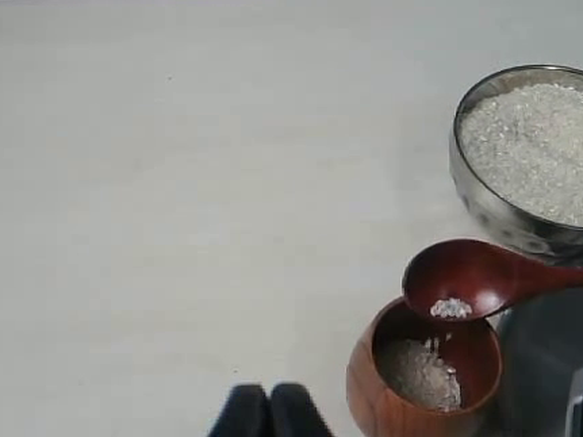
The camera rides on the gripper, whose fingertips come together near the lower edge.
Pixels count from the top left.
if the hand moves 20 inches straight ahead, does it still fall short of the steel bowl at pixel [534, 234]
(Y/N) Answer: N.
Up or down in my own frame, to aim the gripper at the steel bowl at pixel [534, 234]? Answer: down
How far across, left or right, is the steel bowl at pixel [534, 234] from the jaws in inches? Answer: 6.4 to the right
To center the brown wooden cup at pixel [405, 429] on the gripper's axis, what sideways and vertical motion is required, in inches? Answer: 2.7 to the right; 4.8 down
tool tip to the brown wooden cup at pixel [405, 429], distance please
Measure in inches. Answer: 8.9
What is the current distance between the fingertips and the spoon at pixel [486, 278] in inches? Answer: 9.1
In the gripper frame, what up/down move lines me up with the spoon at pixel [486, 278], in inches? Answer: 2.0 down
